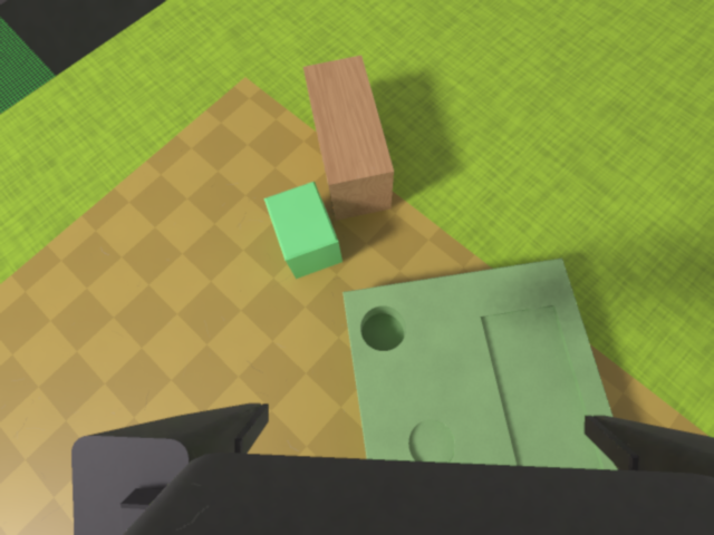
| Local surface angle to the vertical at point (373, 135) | 90° |
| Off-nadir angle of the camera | 19° |
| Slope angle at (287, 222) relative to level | 0° |
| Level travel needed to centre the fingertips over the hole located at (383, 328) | 2 inches |
